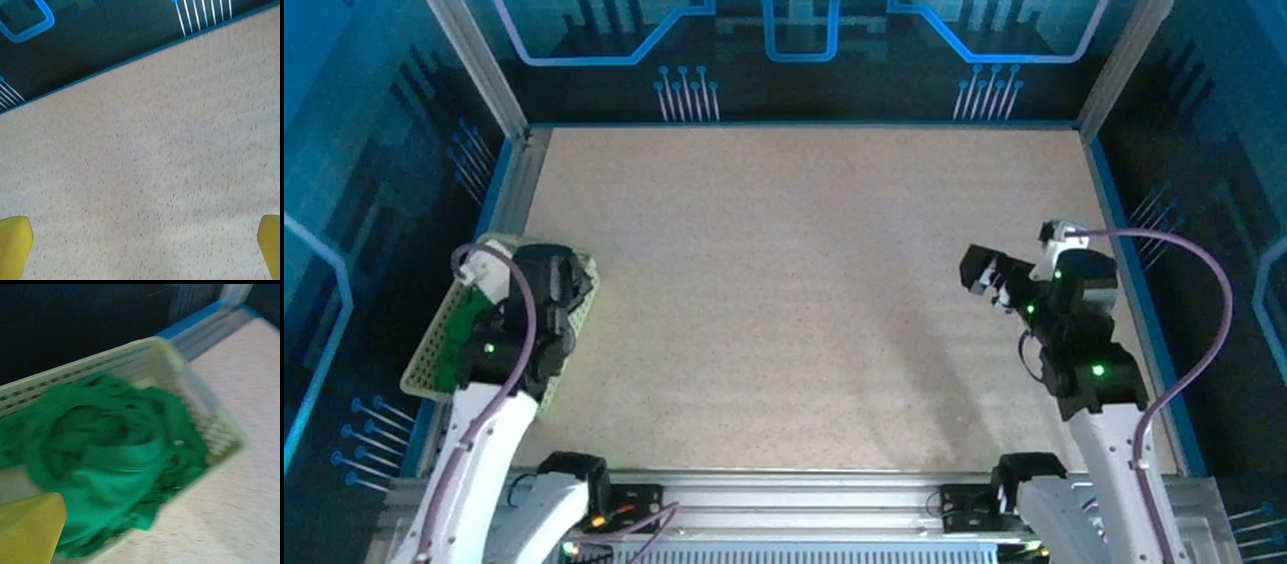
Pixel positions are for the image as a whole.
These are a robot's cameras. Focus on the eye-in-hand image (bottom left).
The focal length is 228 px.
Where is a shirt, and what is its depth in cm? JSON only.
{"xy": [104, 459], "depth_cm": 20.9}
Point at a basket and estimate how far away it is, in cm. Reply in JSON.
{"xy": [133, 351], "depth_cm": 32.8}
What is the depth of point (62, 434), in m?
0.264
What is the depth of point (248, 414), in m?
0.403
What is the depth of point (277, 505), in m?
0.334
